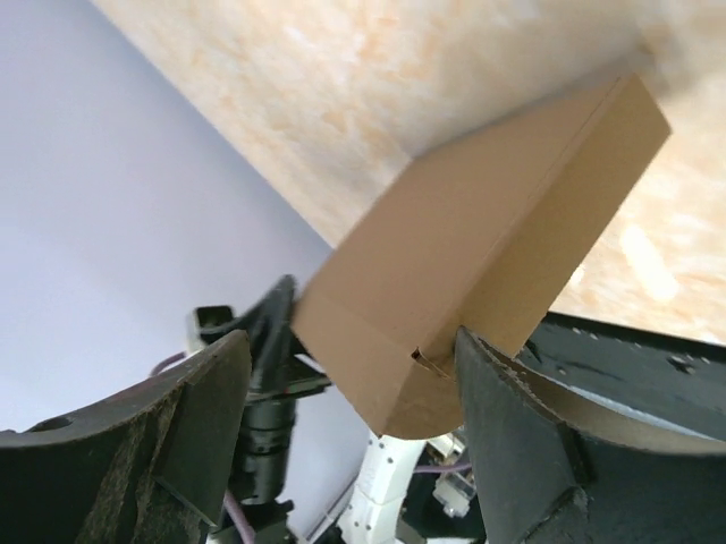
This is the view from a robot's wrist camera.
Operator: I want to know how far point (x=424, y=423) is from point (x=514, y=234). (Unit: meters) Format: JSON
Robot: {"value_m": 0.071}
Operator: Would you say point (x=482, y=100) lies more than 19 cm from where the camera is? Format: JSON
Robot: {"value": true}
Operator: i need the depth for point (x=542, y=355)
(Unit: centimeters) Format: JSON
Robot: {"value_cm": 48.1}
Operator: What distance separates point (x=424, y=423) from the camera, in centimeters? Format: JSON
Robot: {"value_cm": 14.9}
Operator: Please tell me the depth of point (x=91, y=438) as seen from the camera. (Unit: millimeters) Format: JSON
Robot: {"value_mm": 60}
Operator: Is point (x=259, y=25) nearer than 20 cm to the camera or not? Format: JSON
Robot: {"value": false}
